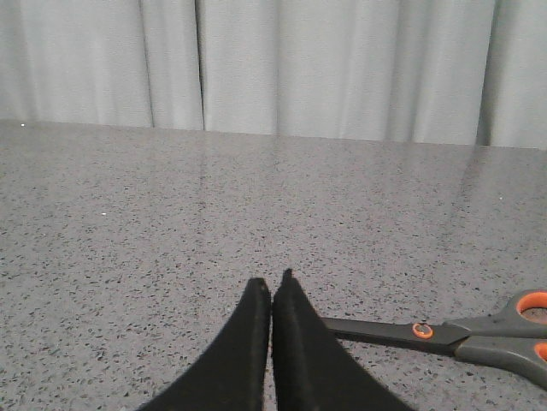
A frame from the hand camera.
Let me know the depth of the scissors @ 444,336. [centimetres] Roughly is fine. Answer in a sentence. Answer: Its depth is about 23 centimetres.
How far off is the point at 66,326 from the scissors @ 444,336 (centimetres)? Roughly is fine. Tell me briefly. Answer: Best guess: 20 centimetres.
Checking: how far is the point at 66,326 from my camera right now (centimetres)? Roughly is fine. Tell me briefly. Answer: Roughly 23 centimetres.
